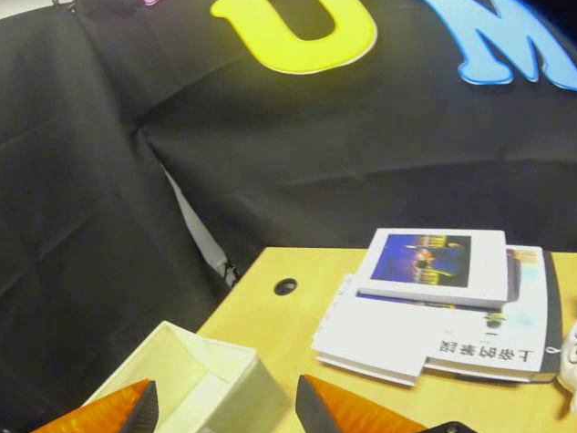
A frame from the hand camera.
The distance between the lens and point x=147, y=362 is 36.7 centimeters.
The camera sees point x=252, y=291 at a depth of 70.7 centimeters.
Seen from the camera, point x=453, y=275 lies at a depth of 39.0 centimeters.
Point x=123, y=431 appears at a camera distance of 6.4 centimeters.
Point x=367, y=353 sits 35.6 centimeters from the camera.
In terms of distance to the camera, between point x=150, y=166 and point x=108, y=293 the larger belongs to point x=150, y=166.
